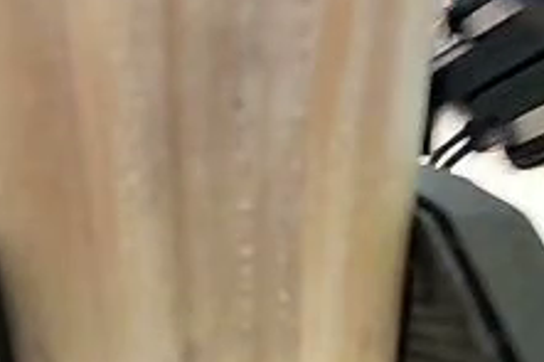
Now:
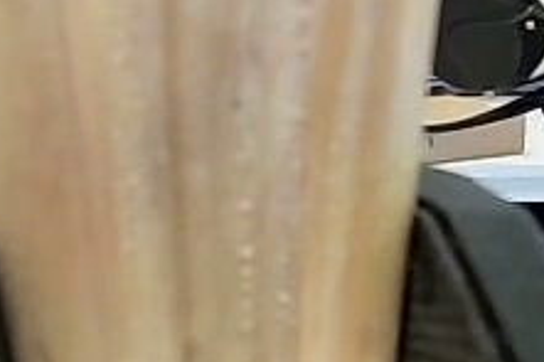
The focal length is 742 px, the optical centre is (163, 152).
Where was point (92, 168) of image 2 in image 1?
moved
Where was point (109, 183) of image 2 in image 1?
moved
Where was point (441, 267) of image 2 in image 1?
on the gripper
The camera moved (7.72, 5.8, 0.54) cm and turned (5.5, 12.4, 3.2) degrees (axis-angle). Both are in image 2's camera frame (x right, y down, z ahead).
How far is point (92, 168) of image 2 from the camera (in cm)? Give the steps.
Match in image 1: it moved, so can't triangulate
Estimated depth ≈ 6.7 cm
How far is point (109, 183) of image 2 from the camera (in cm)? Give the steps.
Match in image 1: it moved, so can't triangulate
Estimated depth ≈ 6.7 cm
